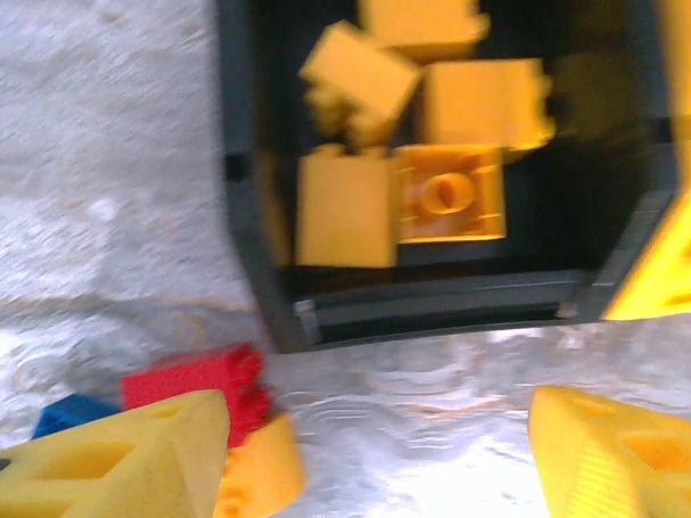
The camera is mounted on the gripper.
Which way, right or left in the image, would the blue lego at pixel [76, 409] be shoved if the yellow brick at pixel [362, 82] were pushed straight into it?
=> left
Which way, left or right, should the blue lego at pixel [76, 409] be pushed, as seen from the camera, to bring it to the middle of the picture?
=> right
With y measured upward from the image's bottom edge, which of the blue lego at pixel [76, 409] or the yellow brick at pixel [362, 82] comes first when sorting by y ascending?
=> the blue lego
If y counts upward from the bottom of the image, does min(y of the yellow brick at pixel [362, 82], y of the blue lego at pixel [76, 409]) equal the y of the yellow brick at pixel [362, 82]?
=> no
